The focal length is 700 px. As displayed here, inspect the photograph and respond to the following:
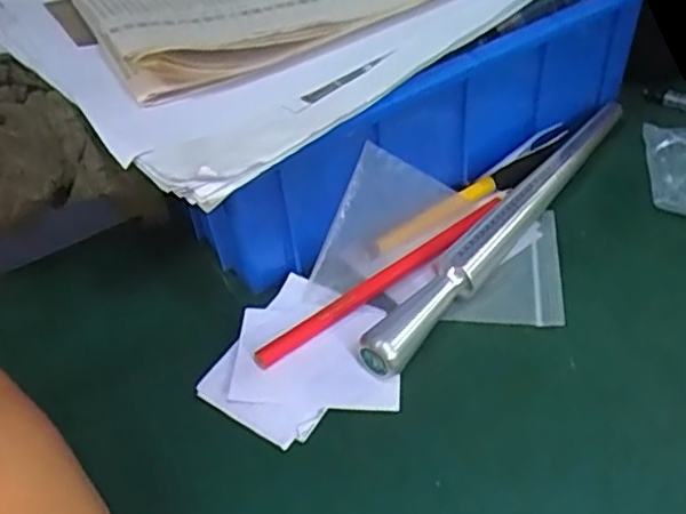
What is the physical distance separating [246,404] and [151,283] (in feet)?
0.37

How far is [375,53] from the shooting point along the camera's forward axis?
1.052 ft

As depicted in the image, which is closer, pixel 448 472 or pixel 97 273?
pixel 448 472

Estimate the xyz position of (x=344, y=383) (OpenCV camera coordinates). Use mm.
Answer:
(1, 55, 303)

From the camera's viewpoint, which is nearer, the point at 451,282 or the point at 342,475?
the point at 342,475

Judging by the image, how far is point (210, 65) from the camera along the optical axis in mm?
310

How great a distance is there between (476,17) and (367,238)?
0.12 metres

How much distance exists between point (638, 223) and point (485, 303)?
10.3cm

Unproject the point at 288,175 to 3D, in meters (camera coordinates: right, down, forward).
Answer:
(-0.023, -0.035, 0.302)

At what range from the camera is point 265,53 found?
0.32 metres

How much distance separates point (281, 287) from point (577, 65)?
0.674ft

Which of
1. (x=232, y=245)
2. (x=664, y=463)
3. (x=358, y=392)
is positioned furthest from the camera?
(x=232, y=245)

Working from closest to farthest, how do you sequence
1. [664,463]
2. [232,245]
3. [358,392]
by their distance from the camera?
[664,463]
[358,392]
[232,245]

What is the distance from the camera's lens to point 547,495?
261 millimetres

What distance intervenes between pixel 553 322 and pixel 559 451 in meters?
0.07

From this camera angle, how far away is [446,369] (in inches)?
12.06

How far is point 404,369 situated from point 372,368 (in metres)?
0.01

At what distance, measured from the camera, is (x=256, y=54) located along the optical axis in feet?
1.03

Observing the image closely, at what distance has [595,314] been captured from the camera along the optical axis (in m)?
0.32

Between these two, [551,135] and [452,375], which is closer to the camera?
[452,375]

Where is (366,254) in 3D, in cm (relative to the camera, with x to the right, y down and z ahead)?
(1.2, -0.1, 35.3)

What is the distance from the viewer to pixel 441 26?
325mm

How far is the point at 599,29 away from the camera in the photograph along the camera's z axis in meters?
0.38
